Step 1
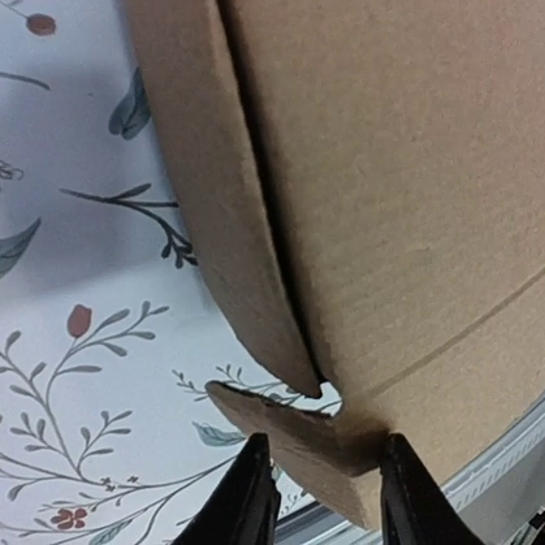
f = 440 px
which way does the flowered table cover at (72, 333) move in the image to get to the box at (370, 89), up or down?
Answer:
up
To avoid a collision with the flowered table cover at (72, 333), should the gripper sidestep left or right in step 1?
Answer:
right
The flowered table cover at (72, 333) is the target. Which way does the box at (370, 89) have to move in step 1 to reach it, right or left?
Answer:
left
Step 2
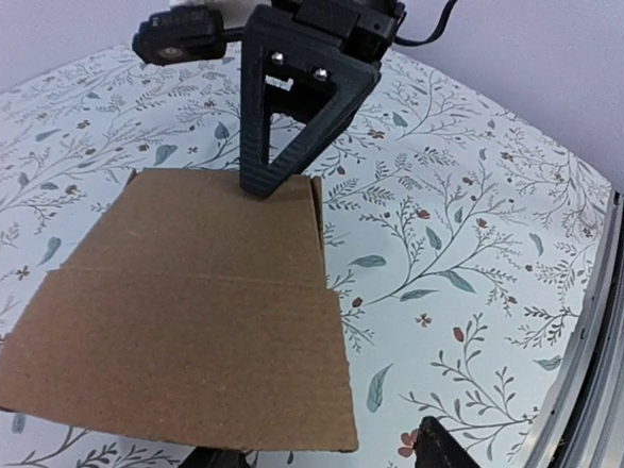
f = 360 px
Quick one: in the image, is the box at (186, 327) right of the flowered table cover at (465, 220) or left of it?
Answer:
left
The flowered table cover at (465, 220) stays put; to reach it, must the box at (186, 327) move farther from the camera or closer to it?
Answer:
farther
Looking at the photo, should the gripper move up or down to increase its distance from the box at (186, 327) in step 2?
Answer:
down
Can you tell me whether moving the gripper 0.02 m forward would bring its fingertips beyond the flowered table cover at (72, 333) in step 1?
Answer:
nope
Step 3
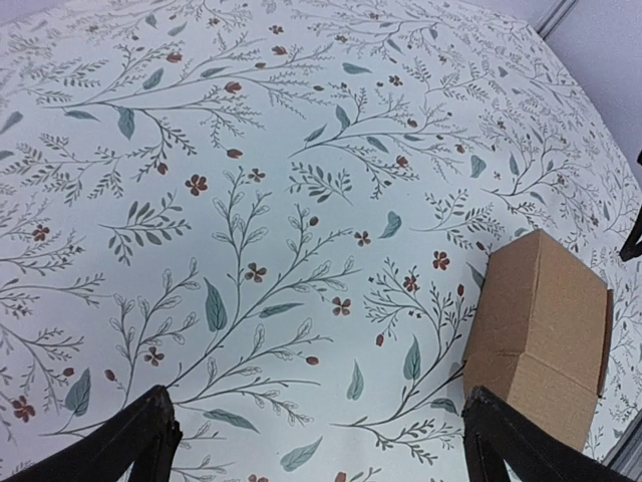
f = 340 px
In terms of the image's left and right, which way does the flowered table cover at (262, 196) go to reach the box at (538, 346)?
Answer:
right
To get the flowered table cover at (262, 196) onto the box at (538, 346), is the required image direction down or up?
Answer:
down
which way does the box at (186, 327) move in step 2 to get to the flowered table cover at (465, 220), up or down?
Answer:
up
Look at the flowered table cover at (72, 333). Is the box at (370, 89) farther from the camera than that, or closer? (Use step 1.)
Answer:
closer
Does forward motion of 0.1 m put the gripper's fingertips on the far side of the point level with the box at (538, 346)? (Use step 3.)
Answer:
yep
